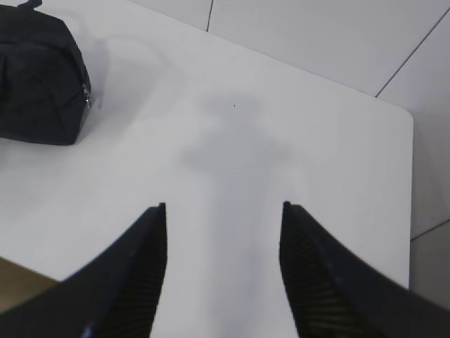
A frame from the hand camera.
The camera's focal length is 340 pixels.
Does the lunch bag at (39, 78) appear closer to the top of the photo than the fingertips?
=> Yes.
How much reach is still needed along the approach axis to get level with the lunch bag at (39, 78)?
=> Still 378 mm.
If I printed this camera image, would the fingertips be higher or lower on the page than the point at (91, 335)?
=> The fingertips are higher in the camera image.
